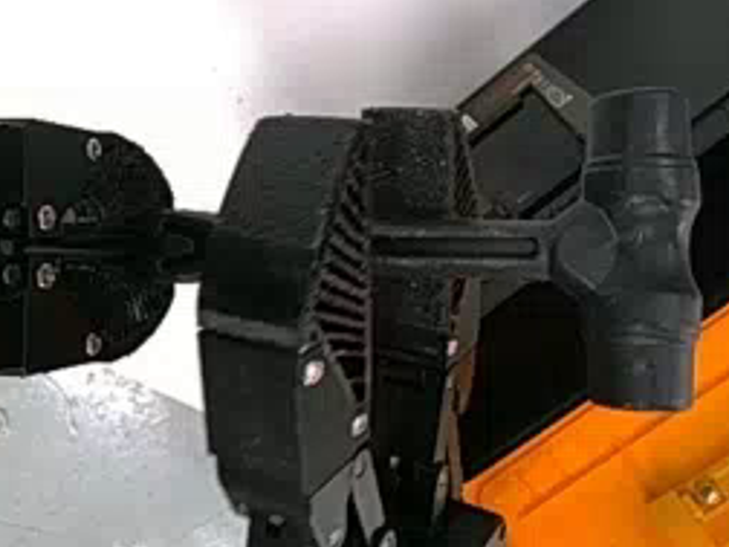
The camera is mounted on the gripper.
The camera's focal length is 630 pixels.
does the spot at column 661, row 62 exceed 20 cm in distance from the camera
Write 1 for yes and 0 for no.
1
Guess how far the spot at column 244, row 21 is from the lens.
32.1 cm
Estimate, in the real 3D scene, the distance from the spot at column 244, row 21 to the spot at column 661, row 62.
22.2 cm
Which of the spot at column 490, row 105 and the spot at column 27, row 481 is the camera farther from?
the spot at column 27, row 481
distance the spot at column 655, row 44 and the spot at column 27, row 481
199.0 cm
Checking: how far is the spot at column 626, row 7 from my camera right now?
36.3 cm
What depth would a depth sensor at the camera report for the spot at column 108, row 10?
29.4 cm
